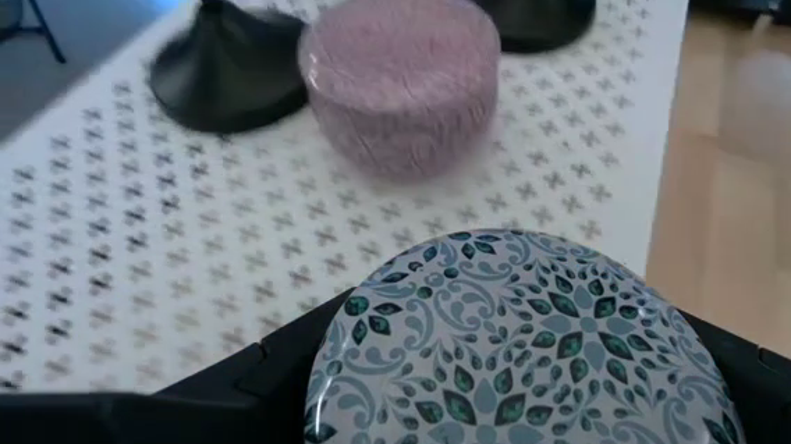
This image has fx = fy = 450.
Input: Please report the distance between the lens and the teal floral lid seen at column 508, row 358.
Output: 66 mm
